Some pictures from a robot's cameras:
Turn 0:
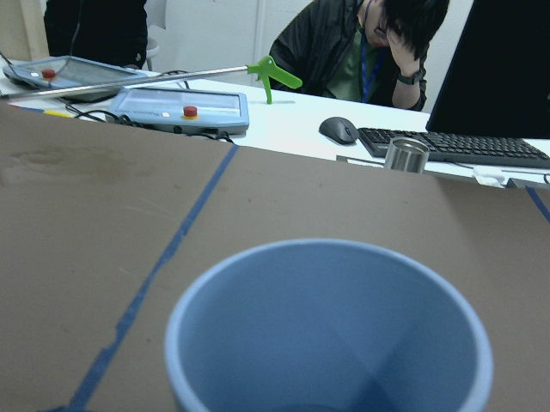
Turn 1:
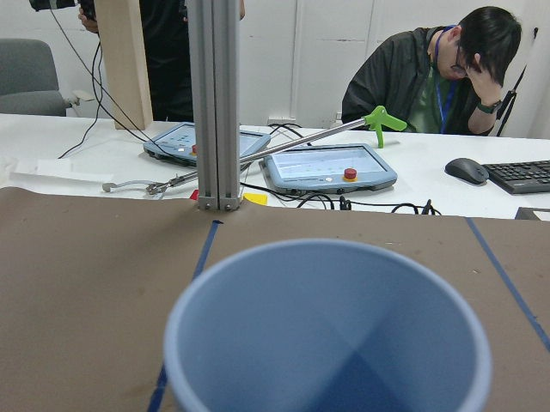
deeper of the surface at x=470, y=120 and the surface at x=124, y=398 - the surface at x=470, y=120
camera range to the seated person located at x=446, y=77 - 140 cm
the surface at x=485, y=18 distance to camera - 122 cm
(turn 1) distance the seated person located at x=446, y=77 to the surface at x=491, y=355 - 122 cm
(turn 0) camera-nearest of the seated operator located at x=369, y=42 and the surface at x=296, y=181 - the surface at x=296, y=181
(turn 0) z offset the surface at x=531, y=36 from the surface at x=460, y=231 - 11 cm
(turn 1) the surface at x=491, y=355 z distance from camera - 41 cm
